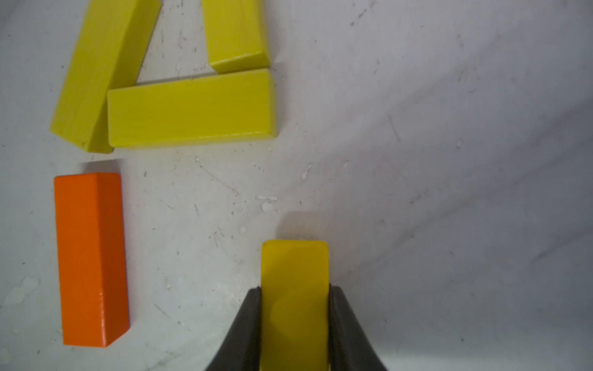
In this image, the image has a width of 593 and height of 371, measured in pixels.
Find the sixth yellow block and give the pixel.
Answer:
[294,266]

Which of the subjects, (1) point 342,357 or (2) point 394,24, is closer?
(1) point 342,357

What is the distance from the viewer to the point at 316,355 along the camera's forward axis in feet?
0.262

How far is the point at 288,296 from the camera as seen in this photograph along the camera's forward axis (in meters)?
0.084

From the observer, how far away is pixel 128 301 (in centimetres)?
12.5

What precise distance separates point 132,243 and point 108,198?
0.092 ft

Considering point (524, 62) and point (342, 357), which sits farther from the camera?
point (524, 62)

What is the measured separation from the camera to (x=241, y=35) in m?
0.097

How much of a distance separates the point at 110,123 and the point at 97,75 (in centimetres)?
2.6

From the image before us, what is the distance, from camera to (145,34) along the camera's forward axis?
0.117m

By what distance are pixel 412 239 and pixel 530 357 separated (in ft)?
0.226

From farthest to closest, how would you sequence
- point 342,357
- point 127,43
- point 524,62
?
point 127,43
point 524,62
point 342,357

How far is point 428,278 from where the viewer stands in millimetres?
99

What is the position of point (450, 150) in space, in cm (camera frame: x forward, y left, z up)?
(9.6, -7.3, 1.4)

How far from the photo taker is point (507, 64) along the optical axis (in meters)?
0.091

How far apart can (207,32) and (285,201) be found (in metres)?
0.086

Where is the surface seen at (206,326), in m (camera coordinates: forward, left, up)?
(0.118, 0.049, -0.076)

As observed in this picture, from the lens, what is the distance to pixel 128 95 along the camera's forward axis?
0.108 m
